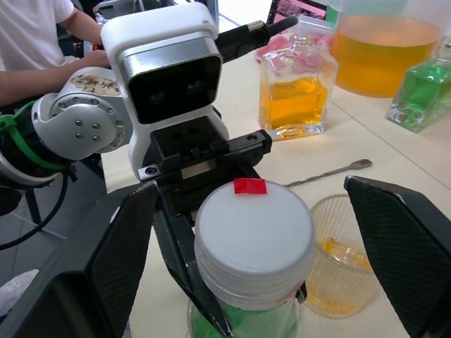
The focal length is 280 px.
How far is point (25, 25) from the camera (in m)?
0.847
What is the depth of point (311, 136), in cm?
43.1
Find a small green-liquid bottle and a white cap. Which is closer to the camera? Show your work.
Small green-liquid bottle: at (421, 101), depth: about 40.8 cm
White cap: at (254, 241), depth: about 8.5 cm
Comparison: 8.5 < 40.8
Closer to the camera: white cap
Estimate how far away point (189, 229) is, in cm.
13.0
